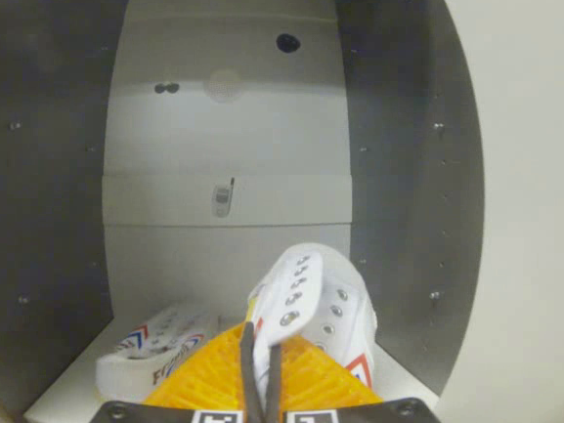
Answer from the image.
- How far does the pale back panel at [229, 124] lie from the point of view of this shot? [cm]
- It's about 40.6 centimeters away.
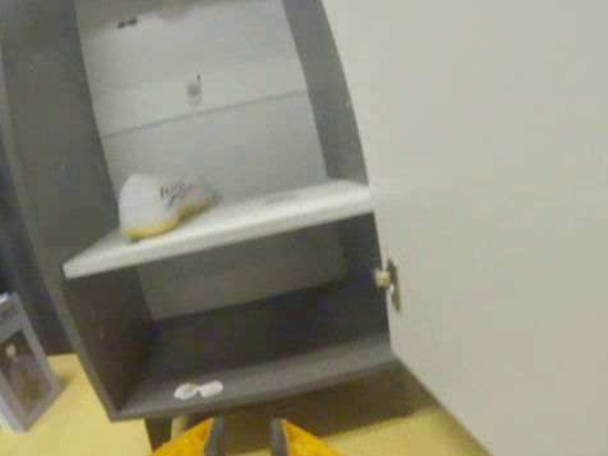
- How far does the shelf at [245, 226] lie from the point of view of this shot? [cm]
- It's about 42.6 centimeters away.
